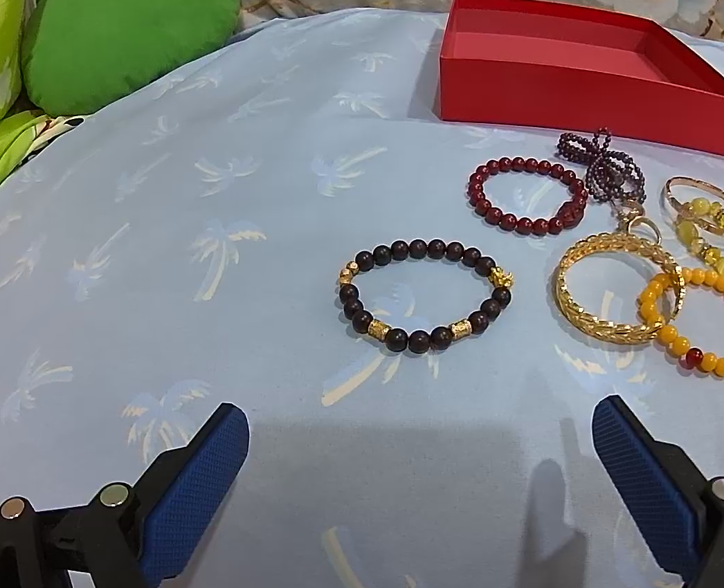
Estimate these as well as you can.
Operator: Could you work out the distance between the green cushion at [129, 23] and the empty red box at [590, 99]? Measure in centimetres. No need to be exact.
Robot: 53
Operator: Could you work out the distance between pixel [498, 551] and pixel [168, 158]? Measure in centimetres. No need to be exact.
Robot: 31
Operator: Could you work out the distance between pixel [70, 140] and pixel [616, 331]? Measure in centimetres. No need to be exact.
Robot: 51
